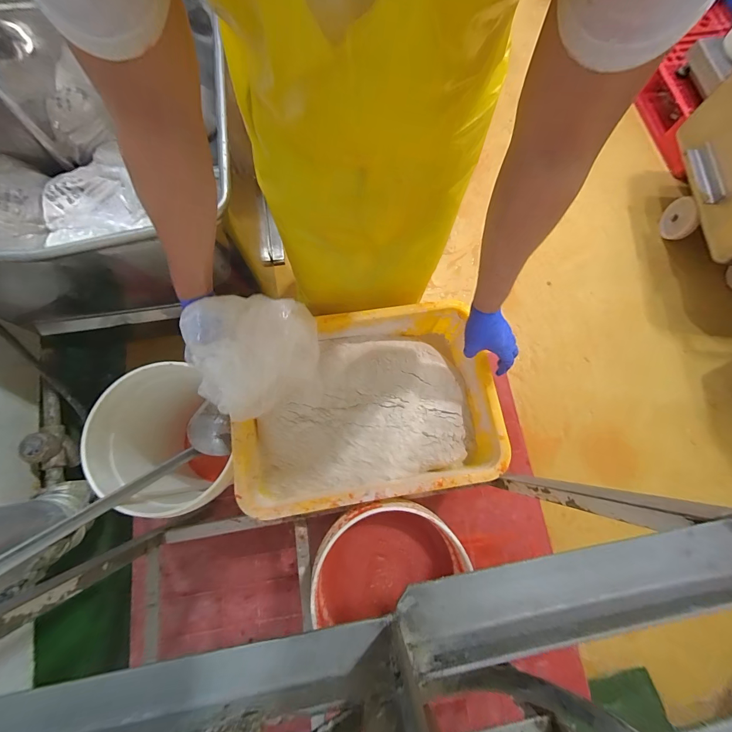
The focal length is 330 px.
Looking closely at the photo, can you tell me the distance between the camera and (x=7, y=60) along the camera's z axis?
3.401ft

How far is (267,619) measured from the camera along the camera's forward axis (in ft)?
2.91

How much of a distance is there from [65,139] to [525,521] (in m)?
1.91

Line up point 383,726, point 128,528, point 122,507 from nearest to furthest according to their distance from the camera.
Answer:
point 383,726 → point 122,507 → point 128,528

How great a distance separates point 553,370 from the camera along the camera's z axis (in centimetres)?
128.7

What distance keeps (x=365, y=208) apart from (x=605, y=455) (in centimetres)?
125.5

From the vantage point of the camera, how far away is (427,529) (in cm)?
72.6

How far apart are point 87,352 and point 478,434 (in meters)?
1.23

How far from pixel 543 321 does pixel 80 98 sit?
1.83m

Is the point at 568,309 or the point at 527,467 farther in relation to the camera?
the point at 568,309

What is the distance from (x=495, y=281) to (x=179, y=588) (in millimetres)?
1164

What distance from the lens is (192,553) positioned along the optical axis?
36.45 inches

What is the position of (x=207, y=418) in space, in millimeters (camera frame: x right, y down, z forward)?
(-387, 129, 815)

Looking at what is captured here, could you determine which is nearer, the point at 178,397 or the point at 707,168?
the point at 178,397

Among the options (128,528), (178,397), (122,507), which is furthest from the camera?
(128,528)

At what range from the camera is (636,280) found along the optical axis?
145.2 cm

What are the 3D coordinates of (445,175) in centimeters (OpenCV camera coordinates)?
(12.1, -29.0, 50.8)

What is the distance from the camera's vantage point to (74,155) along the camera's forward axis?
1098 mm

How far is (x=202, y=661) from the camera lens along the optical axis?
215 millimetres

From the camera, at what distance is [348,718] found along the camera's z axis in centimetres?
18.6

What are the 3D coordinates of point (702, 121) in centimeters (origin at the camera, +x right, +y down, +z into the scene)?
(133.3, -97.0, 132.0)

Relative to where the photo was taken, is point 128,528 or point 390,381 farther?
point 128,528

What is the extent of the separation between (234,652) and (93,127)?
4.952 feet
